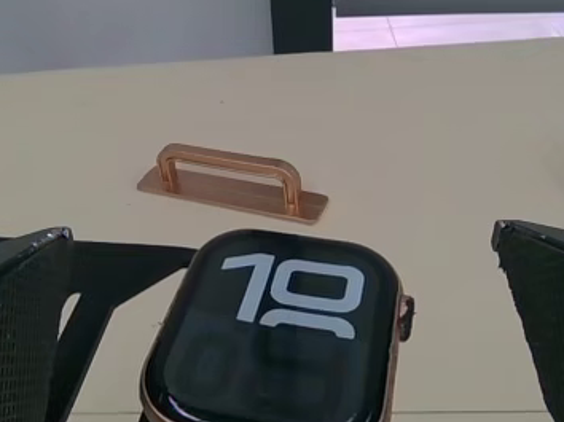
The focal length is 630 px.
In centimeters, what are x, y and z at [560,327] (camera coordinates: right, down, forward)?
(3.8, 1.6, 9.2)

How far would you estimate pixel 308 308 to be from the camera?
109 millimetres

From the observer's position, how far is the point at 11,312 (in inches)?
2.94

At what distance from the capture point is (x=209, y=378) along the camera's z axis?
0.321 ft

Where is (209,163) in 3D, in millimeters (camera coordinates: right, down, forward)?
(-49, -32, 418)

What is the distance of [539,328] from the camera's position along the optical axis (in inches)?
3.85

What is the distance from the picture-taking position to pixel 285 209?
409 millimetres

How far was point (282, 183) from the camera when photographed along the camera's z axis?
1.324 ft

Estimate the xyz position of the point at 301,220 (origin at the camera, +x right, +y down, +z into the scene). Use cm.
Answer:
(1.1, 0.5, 40.2)

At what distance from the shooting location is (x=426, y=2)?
857 mm

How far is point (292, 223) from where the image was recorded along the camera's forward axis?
0.404m

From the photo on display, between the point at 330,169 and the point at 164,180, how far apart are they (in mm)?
117

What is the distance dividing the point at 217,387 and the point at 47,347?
1.03 inches

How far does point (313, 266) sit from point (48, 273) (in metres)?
0.048

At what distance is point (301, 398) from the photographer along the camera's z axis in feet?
0.313
